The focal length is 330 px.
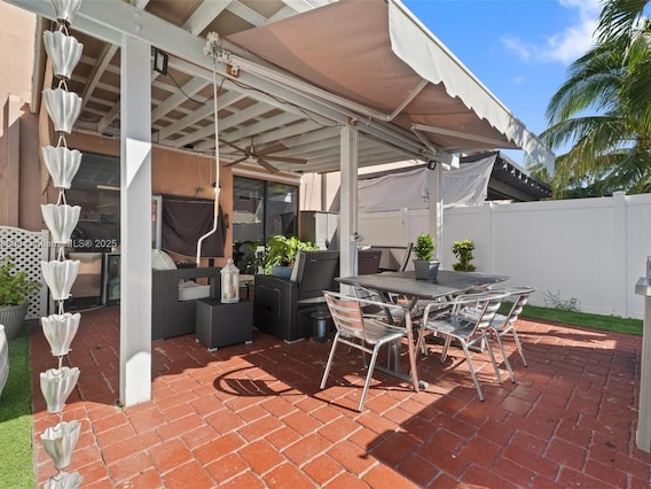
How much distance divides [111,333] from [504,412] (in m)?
4.74

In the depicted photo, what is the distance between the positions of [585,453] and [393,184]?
27.9 feet

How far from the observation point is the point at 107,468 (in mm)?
2006

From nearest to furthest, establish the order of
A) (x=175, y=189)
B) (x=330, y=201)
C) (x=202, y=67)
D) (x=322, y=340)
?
(x=202, y=67) → (x=322, y=340) → (x=175, y=189) → (x=330, y=201)

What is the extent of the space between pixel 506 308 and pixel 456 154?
3.28 meters

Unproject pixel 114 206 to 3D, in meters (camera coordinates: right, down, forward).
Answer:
(-3.87, -0.71, 6.27)

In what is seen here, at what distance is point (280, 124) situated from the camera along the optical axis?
5231 mm

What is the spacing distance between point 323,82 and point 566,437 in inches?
153

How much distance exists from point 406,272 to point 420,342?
50.2 inches

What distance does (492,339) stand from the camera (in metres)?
4.42

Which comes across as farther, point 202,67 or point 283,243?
point 283,243

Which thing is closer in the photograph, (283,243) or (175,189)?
(283,243)

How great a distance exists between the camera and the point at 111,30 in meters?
2.68

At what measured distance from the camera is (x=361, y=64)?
3141mm

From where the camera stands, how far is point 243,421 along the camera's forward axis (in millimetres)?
2497

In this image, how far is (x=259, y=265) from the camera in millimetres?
6019

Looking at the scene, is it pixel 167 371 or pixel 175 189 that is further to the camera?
pixel 175 189

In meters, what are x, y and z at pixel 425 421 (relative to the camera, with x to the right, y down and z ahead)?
(0.76, 1.33, 2.48)

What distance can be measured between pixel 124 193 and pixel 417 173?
323 inches

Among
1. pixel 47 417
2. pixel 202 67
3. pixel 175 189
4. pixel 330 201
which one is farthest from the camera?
pixel 330 201

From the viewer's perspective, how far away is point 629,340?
4298 mm

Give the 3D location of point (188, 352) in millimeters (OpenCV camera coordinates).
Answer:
(-1569, 1245, 3898)

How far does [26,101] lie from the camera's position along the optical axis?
5398 mm
